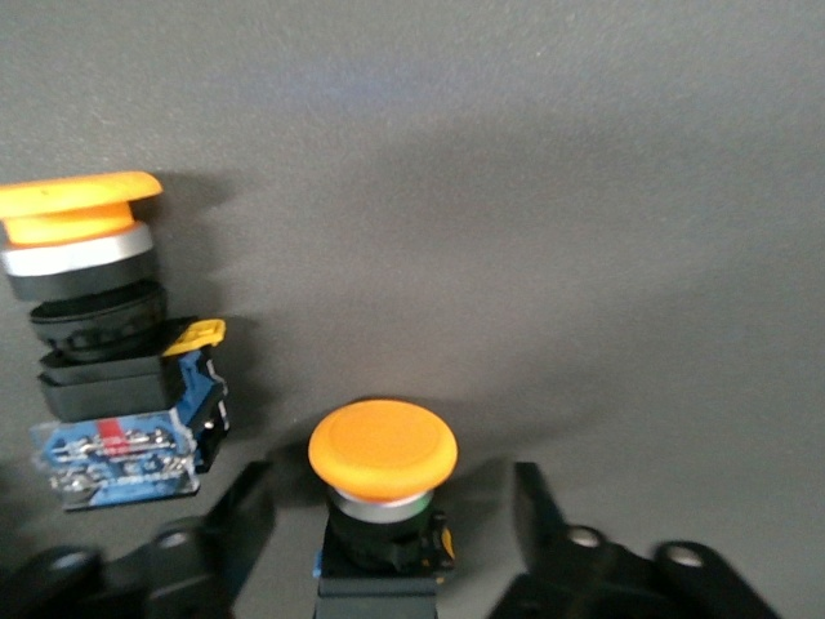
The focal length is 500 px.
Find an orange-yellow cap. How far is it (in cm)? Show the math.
Location: (379, 450)
Opposite edges: (310, 450), (456, 450)
Apparent size = 456 - 310 = 146 px
Physical size ~ 3.8 cm
Depth = focal length * physical size / apparent size = 500 * 3.8 / 146 = 13.0 cm
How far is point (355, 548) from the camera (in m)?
0.131
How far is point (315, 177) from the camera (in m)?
0.129
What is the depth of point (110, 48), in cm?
11.7
